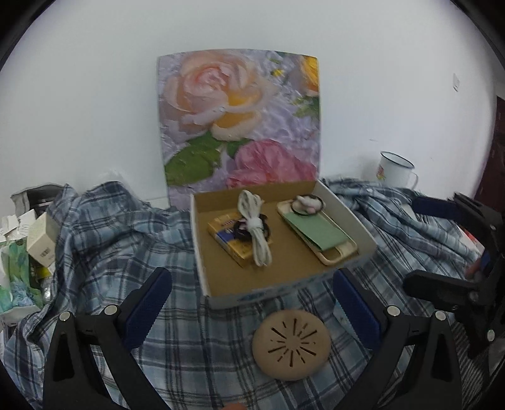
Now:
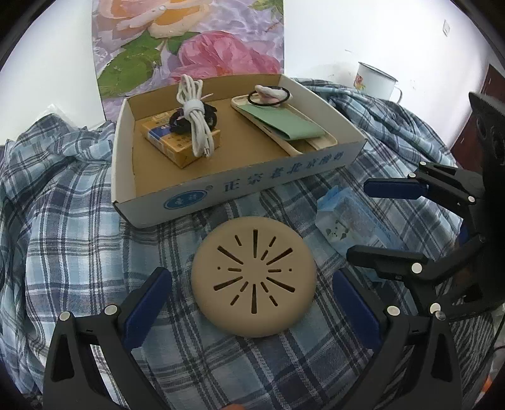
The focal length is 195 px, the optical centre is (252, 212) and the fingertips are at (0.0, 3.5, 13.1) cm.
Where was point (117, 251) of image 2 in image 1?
[192, 321]
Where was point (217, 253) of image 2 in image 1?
[271, 331]
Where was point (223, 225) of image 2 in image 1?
[274, 314]
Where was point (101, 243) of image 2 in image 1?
[178, 313]
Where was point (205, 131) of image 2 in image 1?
[264, 247]
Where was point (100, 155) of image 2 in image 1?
[172, 241]
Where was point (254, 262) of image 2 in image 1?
[293, 338]
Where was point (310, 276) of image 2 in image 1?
[327, 346]
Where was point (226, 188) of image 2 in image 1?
[278, 291]
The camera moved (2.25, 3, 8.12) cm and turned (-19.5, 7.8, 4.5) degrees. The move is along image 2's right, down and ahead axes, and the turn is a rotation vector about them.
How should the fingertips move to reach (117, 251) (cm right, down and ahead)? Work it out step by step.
Same point in image 1: (192, 321)
Lens distortion: too large to triangulate
Depth by eye ≈ 12.7 cm
Right of the camera ≈ -10.9 cm
Down from the camera ≈ 3.1 cm
Offset = (right, down, depth) - fingertips = (-10.9, 3.1, 12.7) - (0.0, 3.5, 13.1) = (-10.9, -0.4, -0.4) cm
Would closing now pinch that exact spot? no
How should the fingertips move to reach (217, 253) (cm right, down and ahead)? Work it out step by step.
Same point in image 1: (271, 331)
Lens distortion: too large to triangulate
Depth by eye ≈ 12.0 cm
Right of the camera = (x - centre x) × depth / focal length = (217 - 252) × 12.0 / 195 = -2.2 cm
Down from the camera = (y - centre y) × depth / focal length = (253 - 212) × 12.0 / 195 = 2.5 cm
Offset = (right, down, depth) - fingertips = (-2.2, 2.5, 12.0) - (0.0, 3.5, 13.1) = (-2.2, -1.0, -1.1) cm
Would closing now pinch that exact spot? maybe
